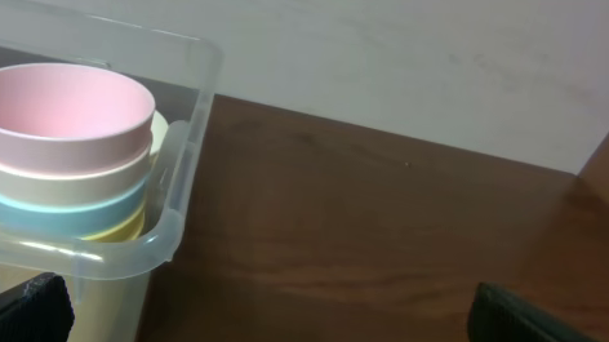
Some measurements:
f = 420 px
Looking through the camera, the spot at [47, 236] is about 14.1 centimeters away.
The spot at [170, 47] appears at a camera distance of 35.1 centimeters.
Seen from the camera, the spot at [462, 196] lies at a depth of 54.0 centimeters.
The spot at [496, 74] has a depth from the camera of 62.8 centimeters.
The Euclidean distance from the spot at [238, 325] to the spot at [187, 269] measures 6.0 centimeters.
The photo places the spot at [187, 269] at a depth of 31.3 centimeters.
The distance from the camera to the spot at [261, 26] comes out to 55.4 centimeters.
